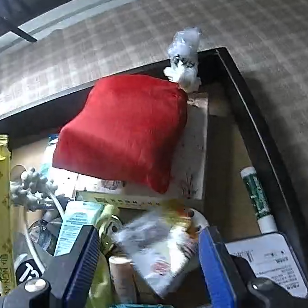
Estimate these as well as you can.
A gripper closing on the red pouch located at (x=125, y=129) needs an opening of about 0.092 meters.
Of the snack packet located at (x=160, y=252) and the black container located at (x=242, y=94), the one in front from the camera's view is the snack packet.
